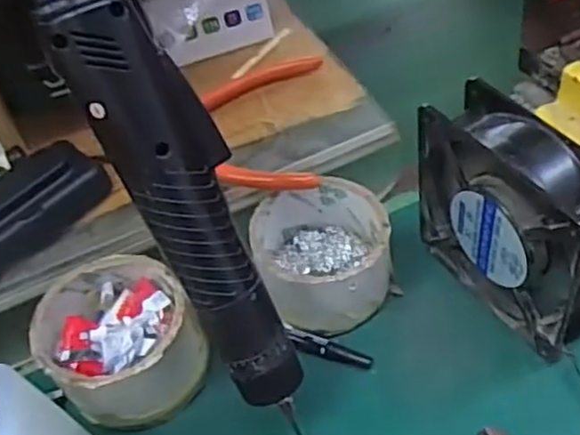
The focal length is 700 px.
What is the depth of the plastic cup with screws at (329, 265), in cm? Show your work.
Edges: (326, 176), (327, 336)
Physical span ~ 9.9 cm
Span in the image = sqrt((327 - 326)**2 + (336 - 176)**2) = 160 px
Depth = focal length * physical span / span in the image = 700 * 9.9 / 160 = 43.3 cm
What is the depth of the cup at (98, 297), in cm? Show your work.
Edges: (29, 341), (208, 341)
Physical span ~ 10.1 cm
Span in the image = 208 - 29 = 179 px
Depth = focal length * physical span / span in the image = 700 * 10.1 / 179 = 39.5 cm
